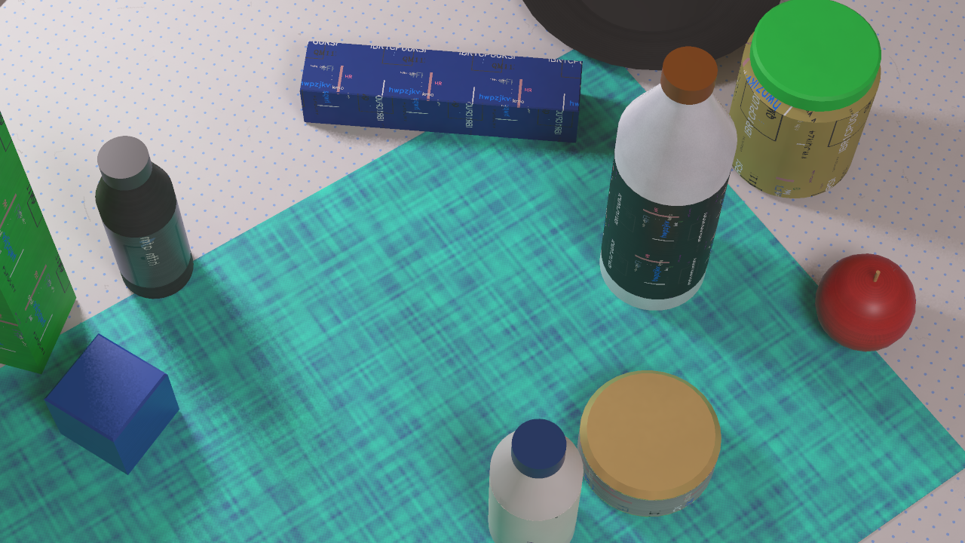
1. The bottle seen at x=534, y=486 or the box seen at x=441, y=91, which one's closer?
bottle
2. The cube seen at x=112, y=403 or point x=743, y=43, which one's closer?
cube seen at x=112, y=403
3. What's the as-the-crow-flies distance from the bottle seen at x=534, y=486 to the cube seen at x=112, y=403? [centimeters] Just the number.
26.0
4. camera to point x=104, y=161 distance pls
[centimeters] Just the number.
100.8
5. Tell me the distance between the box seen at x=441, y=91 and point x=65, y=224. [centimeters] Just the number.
26.4
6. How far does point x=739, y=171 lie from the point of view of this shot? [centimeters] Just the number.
115.3
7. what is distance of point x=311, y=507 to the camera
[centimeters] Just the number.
104.2
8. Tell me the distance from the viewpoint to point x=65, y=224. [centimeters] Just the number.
113.9
